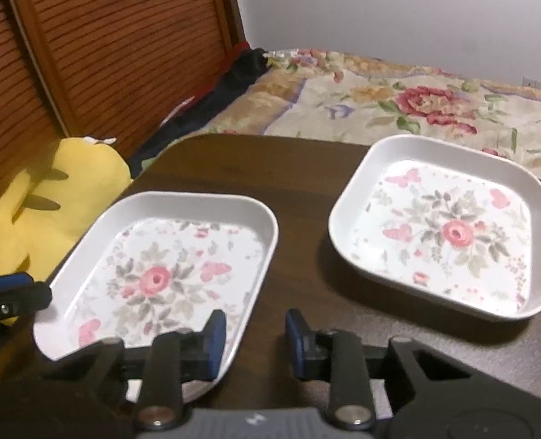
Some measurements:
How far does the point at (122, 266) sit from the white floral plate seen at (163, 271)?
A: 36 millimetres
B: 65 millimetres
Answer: A: 36 millimetres
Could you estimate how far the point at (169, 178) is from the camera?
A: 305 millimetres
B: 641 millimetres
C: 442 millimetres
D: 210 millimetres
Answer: A: 305 millimetres
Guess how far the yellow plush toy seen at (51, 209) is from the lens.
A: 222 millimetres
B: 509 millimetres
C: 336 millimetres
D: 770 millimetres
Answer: B: 509 millimetres
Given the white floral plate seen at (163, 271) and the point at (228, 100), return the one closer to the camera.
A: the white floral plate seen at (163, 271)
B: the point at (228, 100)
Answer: A: the white floral plate seen at (163, 271)
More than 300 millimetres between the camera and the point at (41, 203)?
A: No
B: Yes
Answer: B: Yes
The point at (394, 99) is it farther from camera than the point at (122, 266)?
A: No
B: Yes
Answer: B: Yes
